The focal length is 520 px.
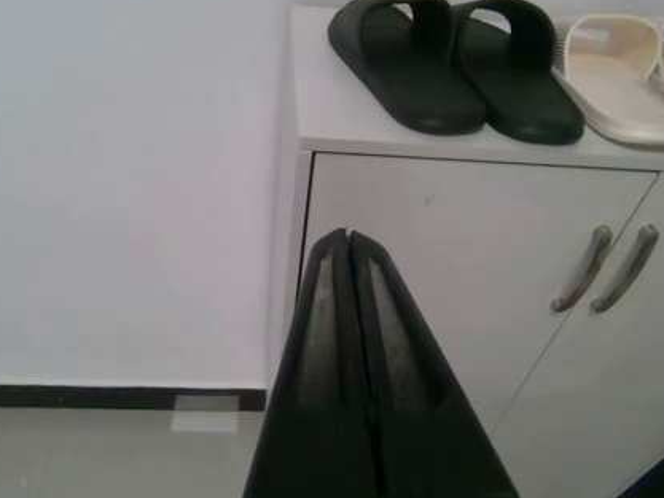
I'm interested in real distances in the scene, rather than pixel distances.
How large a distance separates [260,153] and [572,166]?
32.3 centimetres

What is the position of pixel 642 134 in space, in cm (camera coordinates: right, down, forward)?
(18.7, -6.9, 32.6)

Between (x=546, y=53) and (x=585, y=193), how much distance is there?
0.338 ft

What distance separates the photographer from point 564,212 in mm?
342

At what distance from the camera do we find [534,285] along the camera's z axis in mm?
382

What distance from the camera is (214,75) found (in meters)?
0.50

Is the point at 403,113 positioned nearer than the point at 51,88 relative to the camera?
Yes

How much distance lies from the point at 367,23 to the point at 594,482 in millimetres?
568

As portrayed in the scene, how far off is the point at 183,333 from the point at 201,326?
0.093ft

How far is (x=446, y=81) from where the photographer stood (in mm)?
328

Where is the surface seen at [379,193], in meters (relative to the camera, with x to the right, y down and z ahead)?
(0.027, -0.033, 0.312)

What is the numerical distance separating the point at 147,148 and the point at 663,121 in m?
0.45

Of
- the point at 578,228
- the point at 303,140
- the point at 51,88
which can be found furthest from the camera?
the point at 51,88

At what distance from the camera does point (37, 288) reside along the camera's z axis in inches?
25.26

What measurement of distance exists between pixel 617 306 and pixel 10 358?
2.493 ft

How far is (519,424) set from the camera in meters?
0.51

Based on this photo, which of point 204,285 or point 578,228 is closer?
point 578,228

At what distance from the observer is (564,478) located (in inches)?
23.69

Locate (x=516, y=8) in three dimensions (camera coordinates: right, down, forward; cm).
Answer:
(12.5, -16.4, 36.6)

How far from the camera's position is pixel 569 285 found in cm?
38.6

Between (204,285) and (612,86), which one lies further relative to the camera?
(204,285)

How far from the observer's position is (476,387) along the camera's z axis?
463 millimetres

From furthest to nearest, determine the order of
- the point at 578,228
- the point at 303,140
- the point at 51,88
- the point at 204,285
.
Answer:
1. the point at 204,285
2. the point at 51,88
3. the point at 578,228
4. the point at 303,140
